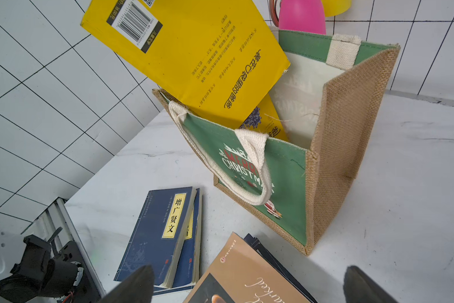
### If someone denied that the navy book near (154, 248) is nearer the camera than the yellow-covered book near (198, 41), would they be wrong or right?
right

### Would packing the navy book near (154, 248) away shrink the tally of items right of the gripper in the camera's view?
no

